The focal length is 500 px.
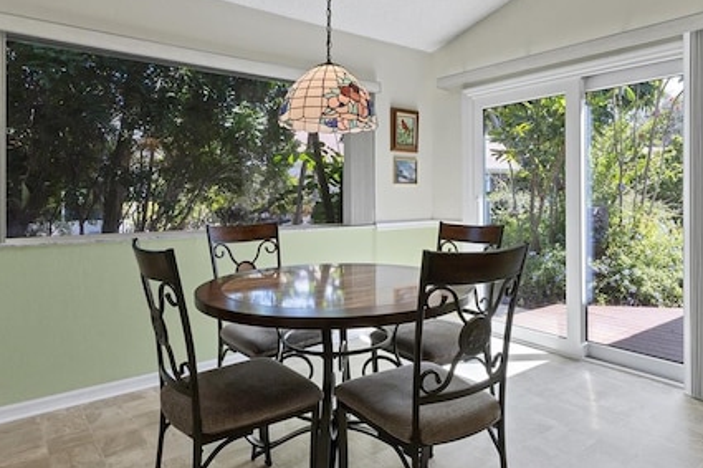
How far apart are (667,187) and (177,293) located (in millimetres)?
2867

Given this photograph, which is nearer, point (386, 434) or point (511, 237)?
point (386, 434)

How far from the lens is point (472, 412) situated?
1.68m

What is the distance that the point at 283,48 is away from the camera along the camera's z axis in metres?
3.54

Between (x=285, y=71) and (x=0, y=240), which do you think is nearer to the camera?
(x=0, y=240)

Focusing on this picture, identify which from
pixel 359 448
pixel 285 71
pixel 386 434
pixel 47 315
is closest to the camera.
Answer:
pixel 386 434

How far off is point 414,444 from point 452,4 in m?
3.16

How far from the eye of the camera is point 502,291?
174cm

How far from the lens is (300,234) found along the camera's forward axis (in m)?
3.63

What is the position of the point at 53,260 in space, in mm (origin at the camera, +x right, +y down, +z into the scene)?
(-1606, 135, 2807)

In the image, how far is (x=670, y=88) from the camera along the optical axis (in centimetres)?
294

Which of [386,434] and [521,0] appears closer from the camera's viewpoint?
[386,434]

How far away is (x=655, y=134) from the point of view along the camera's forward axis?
3034mm

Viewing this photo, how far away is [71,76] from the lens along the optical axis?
9.50 ft

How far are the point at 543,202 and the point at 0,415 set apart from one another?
355 cm

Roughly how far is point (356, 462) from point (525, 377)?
4.58ft

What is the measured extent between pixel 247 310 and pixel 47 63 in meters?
2.15

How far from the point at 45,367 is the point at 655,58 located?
3904mm

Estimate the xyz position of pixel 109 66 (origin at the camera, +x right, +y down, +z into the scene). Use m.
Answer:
(-1.44, -1.00, 3.00)

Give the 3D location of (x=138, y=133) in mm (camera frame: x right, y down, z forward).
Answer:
(-1312, -630, 3129)

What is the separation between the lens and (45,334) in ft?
9.20

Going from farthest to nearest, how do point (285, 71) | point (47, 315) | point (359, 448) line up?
1. point (285, 71)
2. point (47, 315)
3. point (359, 448)

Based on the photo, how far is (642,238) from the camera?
10.4 feet
